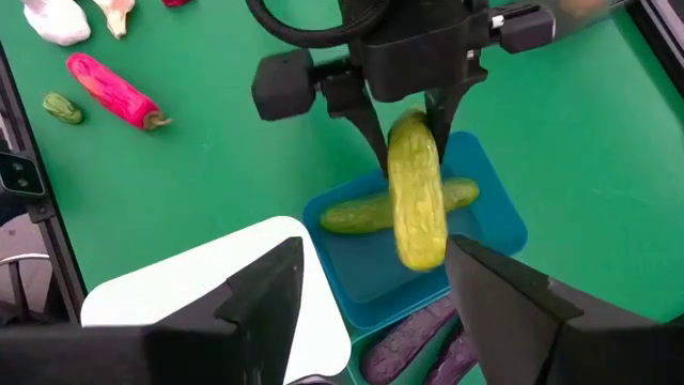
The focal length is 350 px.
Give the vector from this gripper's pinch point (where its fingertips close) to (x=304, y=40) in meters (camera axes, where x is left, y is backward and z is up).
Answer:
(0.031, -0.082, 0.102)

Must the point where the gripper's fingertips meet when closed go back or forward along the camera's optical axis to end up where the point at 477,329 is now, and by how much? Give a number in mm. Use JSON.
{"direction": "back", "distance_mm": 23}

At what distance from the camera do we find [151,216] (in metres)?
0.387

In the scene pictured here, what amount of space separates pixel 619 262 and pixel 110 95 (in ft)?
1.979

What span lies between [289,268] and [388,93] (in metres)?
0.132

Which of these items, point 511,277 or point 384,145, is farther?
point 384,145

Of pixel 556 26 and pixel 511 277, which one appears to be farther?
pixel 556 26

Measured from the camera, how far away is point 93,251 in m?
0.379

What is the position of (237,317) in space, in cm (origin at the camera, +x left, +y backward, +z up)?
(1.8, -6.0, -2.2)

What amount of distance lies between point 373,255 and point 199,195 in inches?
8.16

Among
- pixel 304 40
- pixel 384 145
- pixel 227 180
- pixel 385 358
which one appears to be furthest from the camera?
pixel 227 180

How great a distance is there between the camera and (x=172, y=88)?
41.1 centimetres

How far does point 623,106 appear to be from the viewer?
0.426m

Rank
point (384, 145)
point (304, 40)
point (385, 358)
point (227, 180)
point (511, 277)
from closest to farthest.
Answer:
point (511, 277)
point (304, 40)
point (384, 145)
point (385, 358)
point (227, 180)

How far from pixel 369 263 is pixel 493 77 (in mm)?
275

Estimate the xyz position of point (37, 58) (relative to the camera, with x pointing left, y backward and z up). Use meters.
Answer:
(0.364, -0.413, 0.160)

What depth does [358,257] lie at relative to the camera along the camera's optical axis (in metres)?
0.380

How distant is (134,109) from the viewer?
368 millimetres

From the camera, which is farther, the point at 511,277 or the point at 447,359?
the point at 447,359

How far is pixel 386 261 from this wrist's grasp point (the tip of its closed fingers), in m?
0.280

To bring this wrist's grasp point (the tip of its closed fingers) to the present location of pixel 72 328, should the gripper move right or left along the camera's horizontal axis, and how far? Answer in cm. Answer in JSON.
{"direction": "left", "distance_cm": 3.8}

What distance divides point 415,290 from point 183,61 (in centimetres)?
37.7

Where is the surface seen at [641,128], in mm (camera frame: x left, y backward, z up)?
(-370, -422, 77)

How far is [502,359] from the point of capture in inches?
2.99

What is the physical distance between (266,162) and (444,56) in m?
0.264

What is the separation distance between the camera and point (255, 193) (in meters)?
0.395

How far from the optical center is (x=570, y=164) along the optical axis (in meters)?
0.414
